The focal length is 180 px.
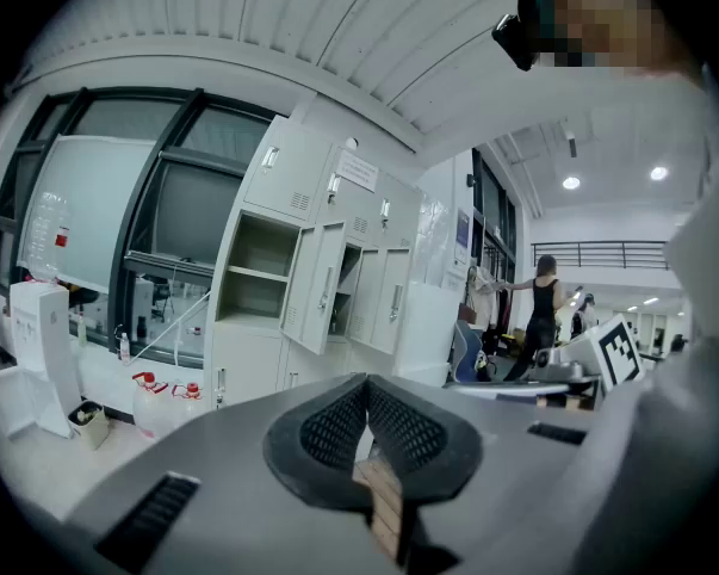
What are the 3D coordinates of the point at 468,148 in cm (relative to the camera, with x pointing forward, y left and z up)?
(125.8, -100.0, 129.8)

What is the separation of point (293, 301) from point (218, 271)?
29.5cm

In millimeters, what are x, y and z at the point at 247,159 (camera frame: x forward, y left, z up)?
(1120, 899, 1016)

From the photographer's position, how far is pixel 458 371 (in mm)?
1061

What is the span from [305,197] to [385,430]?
79.1 cm

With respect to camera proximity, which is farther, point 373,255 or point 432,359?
point 432,359

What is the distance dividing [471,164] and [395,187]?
2598mm

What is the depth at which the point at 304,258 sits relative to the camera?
65.5cm

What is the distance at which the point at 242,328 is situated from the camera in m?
0.598

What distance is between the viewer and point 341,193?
764 mm

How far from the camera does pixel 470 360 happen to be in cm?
115.2

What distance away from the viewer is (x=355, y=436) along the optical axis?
0.277 ft

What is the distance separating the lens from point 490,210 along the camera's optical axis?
3428 millimetres

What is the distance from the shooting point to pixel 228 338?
1.875 feet

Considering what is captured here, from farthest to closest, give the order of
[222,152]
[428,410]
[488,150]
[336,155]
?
[488,150], [222,152], [336,155], [428,410]

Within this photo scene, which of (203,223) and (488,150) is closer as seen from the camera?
(203,223)

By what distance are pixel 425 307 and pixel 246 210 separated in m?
1.008

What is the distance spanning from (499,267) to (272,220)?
15.877ft

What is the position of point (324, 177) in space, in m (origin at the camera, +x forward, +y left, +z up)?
(0.718, 0.156, 0.490)

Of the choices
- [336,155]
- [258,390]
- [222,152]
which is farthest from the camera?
[222,152]

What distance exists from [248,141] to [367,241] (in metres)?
1.402

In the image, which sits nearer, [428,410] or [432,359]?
[428,410]

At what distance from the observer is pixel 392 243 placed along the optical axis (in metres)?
0.923
